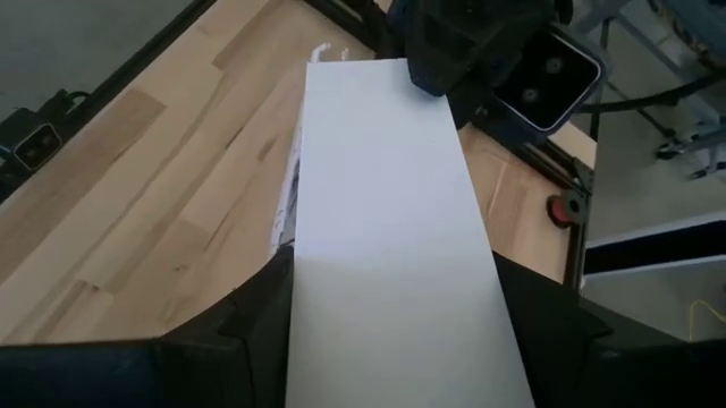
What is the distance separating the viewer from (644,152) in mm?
2646

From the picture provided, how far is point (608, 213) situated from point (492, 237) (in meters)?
2.06

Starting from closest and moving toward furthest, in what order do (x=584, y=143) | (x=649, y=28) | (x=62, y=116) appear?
(x=62, y=116)
(x=584, y=143)
(x=649, y=28)

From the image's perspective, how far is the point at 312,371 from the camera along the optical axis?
81mm

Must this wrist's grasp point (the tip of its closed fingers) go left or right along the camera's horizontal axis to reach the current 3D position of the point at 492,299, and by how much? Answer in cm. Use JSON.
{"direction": "right", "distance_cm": 2.2}

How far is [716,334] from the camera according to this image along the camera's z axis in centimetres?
223.8

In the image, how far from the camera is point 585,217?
0.68 m

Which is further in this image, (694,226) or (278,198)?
(694,226)

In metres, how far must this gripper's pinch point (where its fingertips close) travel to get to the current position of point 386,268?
0.01

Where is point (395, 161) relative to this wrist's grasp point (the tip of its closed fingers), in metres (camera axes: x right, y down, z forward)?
(0.000, -0.032, 0.004)

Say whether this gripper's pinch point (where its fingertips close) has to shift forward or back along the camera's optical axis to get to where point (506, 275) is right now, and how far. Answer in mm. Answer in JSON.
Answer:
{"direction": "back", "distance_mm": 22}

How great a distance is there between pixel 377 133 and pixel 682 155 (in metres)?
3.74

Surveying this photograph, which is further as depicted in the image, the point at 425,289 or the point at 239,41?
the point at 239,41

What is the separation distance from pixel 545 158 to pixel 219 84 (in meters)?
0.60

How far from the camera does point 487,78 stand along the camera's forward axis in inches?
7.39

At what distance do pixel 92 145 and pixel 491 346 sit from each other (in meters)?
0.47

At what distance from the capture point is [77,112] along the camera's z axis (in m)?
0.41

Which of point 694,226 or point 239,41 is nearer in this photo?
point 239,41

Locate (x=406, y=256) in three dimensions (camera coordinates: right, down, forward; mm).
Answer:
(12, 14, 96)

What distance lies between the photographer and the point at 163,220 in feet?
1.36

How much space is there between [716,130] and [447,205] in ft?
11.59

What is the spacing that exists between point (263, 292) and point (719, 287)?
11.223 feet

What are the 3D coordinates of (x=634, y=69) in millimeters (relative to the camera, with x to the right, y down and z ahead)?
(2268, -1113, 2987)

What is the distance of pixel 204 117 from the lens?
1.552 ft

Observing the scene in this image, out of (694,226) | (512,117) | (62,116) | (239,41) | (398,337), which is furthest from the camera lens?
(694,226)

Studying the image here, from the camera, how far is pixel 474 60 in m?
0.15

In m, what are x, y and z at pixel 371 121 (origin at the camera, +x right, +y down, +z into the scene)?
(0.004, -0.028, 0.123)
